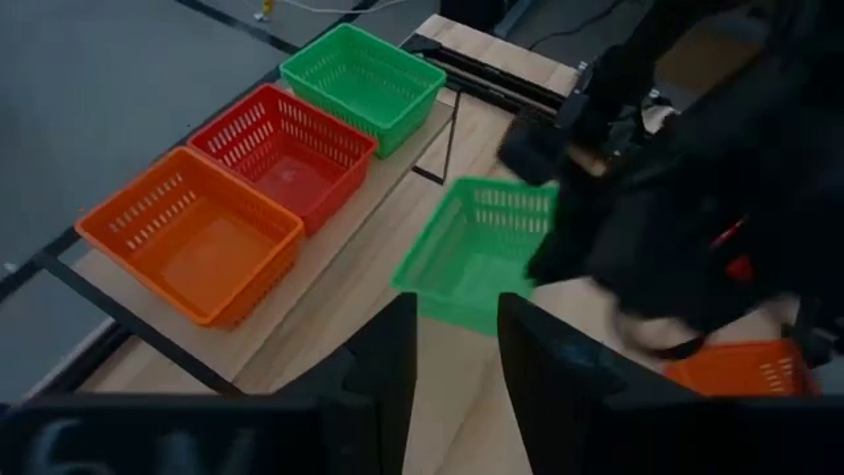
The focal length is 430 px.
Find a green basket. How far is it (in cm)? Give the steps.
Pixel: (352, 74)
Endpoints: (315, 41), (422, 123)
Size in pixels = √((422 − 315)² + (123 − 41)²) = 135 px
True size ≈ 15.7 cm
Distance = focal length × true size ÷ size in pixels = 430 × 15.7 ÷ 135 = 50.0 cm
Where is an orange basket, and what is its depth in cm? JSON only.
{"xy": [198, 235], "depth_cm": 40.6}
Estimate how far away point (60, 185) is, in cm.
157.9
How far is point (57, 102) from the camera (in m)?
1.80
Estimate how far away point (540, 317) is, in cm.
9.0
